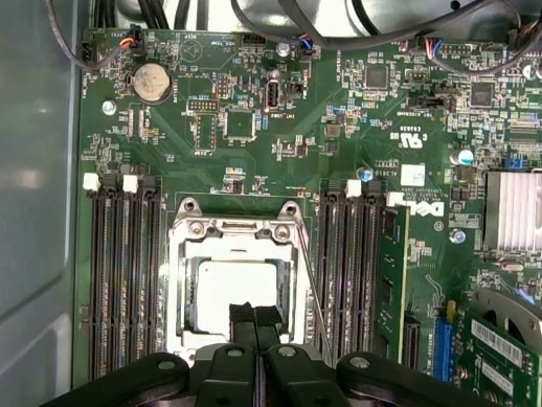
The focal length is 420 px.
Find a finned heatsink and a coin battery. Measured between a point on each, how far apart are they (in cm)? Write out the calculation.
Finned heatsink: pixel (521, 210), depth ≈ 21.8 cm
Coin battery: pixel (152, 81), depth ≈ 22.2 cm
Difference across the image ≈ 20.9 cm
Depth difference = 22.2 - 21.8 = 0.4 cm
Straight-line distance = sqrt(difference across the image^2 + depth difference^2) = sqrt(20.9^2 + 0.4^2) = 20.9 cm
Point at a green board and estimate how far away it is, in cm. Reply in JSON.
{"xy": [239, 145], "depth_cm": 22.8}
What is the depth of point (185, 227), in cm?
22.5
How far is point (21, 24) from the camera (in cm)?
16.9
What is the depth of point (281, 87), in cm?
22.6
